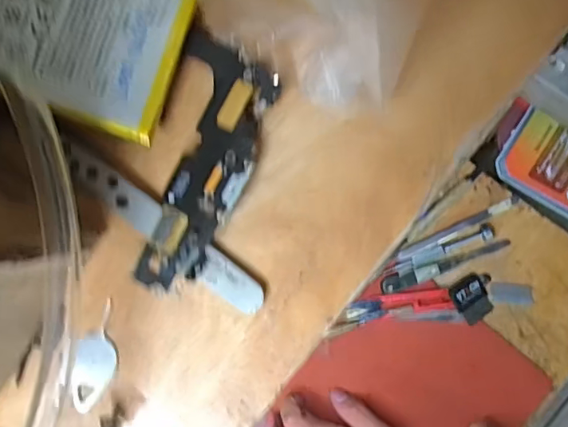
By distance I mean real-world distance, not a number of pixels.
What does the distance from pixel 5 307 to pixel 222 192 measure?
0.059m

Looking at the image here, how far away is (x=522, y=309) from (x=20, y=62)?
1.641ft

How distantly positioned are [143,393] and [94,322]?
25 mm

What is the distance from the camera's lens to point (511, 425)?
0.503 m

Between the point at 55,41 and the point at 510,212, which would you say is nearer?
the point at 55,41

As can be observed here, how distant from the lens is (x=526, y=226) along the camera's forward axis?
20.33 inches

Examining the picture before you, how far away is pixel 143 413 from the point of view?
0.498 feet

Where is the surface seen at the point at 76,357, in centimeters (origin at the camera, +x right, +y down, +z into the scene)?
(-6.0, 4.1, 15.3)

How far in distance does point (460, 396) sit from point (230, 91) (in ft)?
1.518

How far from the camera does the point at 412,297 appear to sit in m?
0.515

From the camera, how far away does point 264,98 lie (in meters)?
0.147

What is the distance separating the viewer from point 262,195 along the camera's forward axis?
0.150 m

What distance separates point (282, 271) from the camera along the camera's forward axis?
0.149 m

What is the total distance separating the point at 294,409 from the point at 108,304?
0.381 m

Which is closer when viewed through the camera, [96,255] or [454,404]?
[96,255]

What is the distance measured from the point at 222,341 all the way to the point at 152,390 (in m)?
0.025

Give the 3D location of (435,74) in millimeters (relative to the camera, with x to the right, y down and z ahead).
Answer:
(42, -39, 148)

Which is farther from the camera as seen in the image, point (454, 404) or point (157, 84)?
point (454, 404)

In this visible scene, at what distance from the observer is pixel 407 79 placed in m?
0.149

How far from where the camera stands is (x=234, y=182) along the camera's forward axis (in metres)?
0.144

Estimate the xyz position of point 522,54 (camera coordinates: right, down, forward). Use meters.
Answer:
(0.065, -0.043, 0.145)
